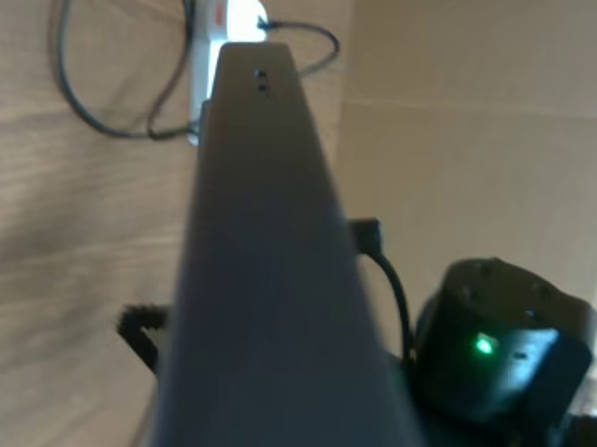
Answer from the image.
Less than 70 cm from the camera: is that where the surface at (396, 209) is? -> No.
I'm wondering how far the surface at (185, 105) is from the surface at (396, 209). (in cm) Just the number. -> 51.4
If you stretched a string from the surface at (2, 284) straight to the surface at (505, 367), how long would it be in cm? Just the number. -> 33.3
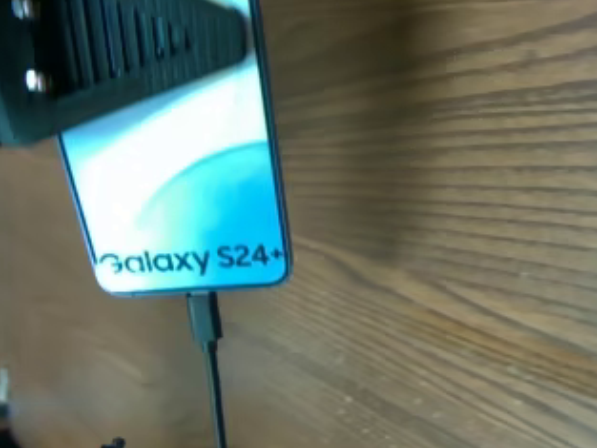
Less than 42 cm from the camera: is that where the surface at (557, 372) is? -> Yes.
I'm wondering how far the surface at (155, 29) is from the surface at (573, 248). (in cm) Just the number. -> 16.7
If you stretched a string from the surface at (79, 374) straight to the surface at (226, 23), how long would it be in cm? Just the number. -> 57.4
